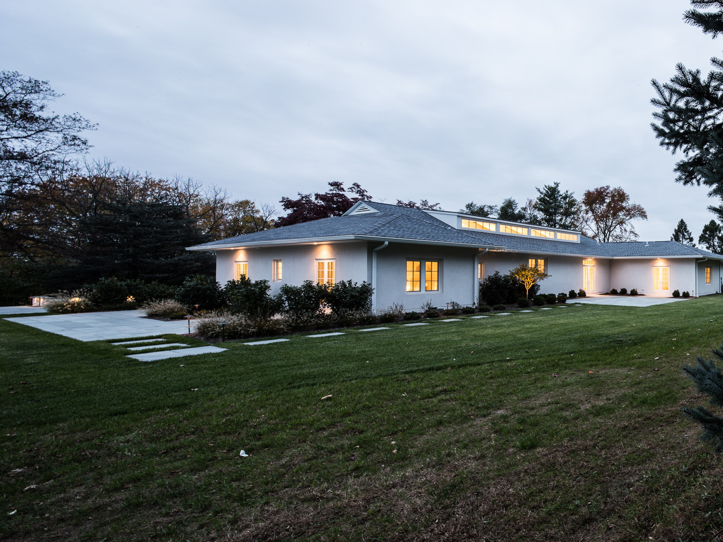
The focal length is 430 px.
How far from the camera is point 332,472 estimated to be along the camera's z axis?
296 centimetres

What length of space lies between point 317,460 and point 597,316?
1186 centimetres

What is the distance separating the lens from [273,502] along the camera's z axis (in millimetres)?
2622

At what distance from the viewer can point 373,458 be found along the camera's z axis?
10.3 feet

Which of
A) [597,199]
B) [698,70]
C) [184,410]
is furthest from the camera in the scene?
[597,199]

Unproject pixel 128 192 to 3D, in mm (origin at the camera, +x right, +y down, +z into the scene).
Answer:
(-15363, -5198, 28363)

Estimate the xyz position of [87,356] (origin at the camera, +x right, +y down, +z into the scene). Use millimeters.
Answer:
(-4632, 1447, 7291)

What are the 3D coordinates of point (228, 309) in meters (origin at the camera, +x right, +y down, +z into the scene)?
(-4.34, 1.25, 13.95)

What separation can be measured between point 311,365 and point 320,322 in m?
4.65

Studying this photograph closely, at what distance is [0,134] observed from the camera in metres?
10.8

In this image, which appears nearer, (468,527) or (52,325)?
(468,527)

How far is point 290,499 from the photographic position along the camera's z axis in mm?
2656

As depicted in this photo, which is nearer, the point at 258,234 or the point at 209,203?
the point at 258,234

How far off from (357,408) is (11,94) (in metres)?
12.0

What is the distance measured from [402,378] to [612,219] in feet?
146

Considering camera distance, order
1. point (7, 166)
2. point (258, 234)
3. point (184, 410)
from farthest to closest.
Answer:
point (258, 234)
point (7, 166)
point (184, 410)

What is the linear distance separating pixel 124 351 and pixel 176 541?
20.7ft

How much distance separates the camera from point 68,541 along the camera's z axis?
236 centimetres

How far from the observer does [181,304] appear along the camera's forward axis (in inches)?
578

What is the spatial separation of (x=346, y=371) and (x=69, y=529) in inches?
142

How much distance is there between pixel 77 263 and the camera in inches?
907

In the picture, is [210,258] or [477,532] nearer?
[477,532]

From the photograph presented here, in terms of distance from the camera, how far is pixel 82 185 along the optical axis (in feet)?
92.2
